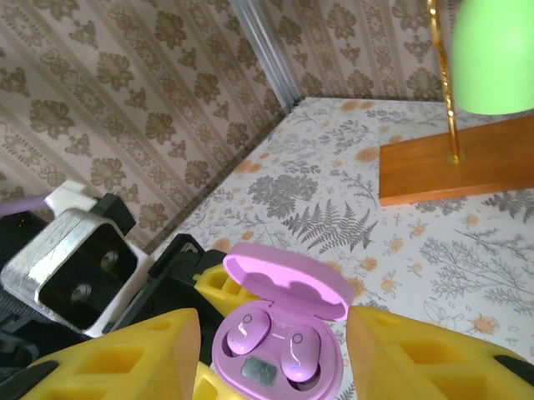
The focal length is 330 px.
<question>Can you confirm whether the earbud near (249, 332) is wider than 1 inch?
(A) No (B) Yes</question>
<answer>(A) No</answer>
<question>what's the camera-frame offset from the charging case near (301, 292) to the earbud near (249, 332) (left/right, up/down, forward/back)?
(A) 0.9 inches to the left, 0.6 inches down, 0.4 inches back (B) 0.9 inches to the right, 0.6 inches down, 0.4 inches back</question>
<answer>(A) 0.9 inches to the left, 0.6 inches down, 0.4 inches back</answer>
